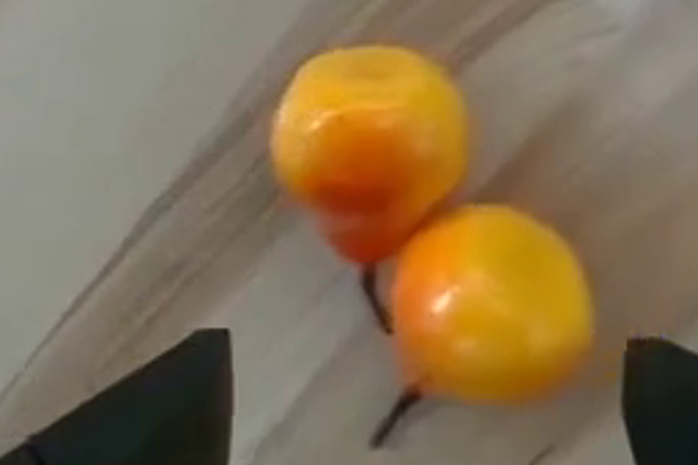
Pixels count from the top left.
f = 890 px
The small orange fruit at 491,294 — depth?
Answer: ~12.8 cm
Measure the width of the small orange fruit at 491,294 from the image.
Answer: ~2.9 cm
